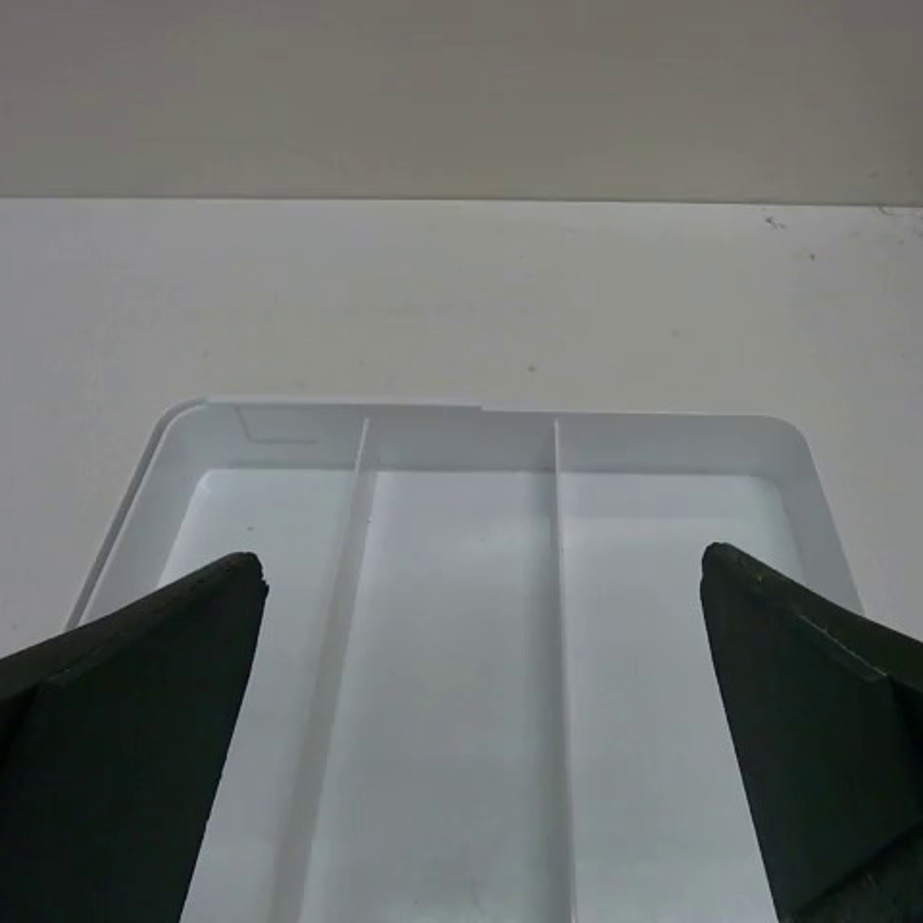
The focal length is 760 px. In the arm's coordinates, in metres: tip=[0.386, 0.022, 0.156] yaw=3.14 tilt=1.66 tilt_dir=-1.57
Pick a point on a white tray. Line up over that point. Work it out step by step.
White tray: at (479, 735)
Spot straight below the gripper: (499, 819)
Offset right in the image ≈ -0.007 m
Offset up in the image ≈ 0.027 m
Image right, in the arm's axes = (cos(yaw), sin(yaw)) = (cos(3.14), sin(3.14)) = (-1.000, 0.002)
Image up, in the arm's axes = (-sin(yaw), cos(yaw)) = (-0.002, -1.000)
Move = offset right * image right + offset up * image up = -0.007 * (-1.000, 0.002) + 0.027 * (-0.002, -1.000) = (0.007, -0.027) m
Target = tip + move = (0.386, 0.022) + (0.007, -0.027) = (0.393, -0.005) m
Length of the move = sqrt(0.007^2 + (-0.027)^2) = 0.028 m
Lined up to begin with (within 0.02 m)? 0.028 >= 0.02, so no
